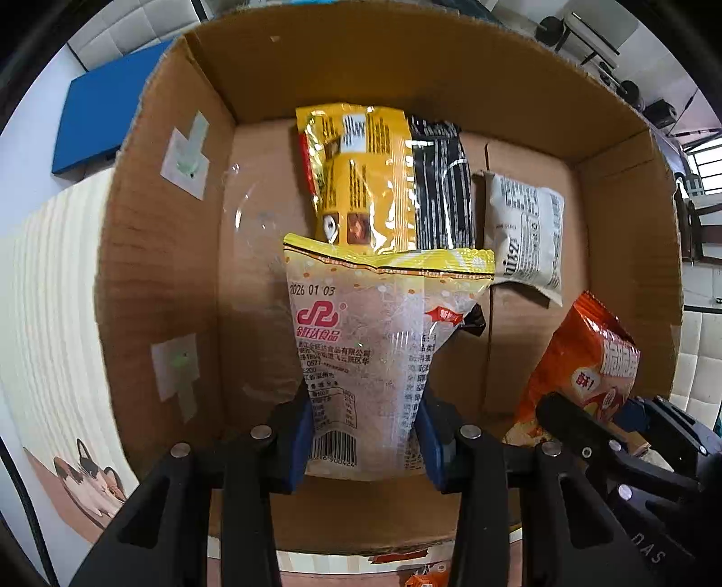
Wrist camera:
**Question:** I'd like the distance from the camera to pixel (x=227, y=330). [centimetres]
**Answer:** 17.1

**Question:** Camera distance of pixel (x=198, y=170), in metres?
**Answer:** 0.128

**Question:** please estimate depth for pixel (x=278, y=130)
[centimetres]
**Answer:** 16.5

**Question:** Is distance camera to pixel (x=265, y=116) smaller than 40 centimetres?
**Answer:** Yes.

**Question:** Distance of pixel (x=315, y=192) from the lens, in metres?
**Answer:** 0.150

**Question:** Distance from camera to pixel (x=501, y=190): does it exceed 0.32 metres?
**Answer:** No.

